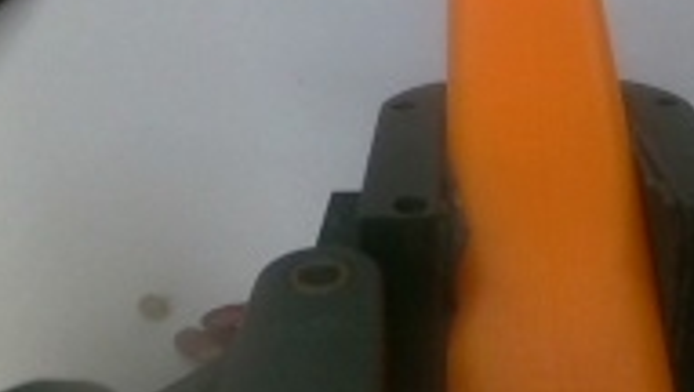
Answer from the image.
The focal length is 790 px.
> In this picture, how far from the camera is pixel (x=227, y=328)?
roughly 16.0 centimetres
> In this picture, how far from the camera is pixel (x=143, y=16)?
roughly 23.1 centimetres
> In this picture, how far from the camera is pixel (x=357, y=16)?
roughly 21.2 centimetres
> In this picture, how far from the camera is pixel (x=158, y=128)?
roughly 20.2 centimetres
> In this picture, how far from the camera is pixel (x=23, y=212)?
roughly 19.5 centimetres
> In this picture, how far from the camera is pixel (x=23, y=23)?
roughly 23.9 centimetres
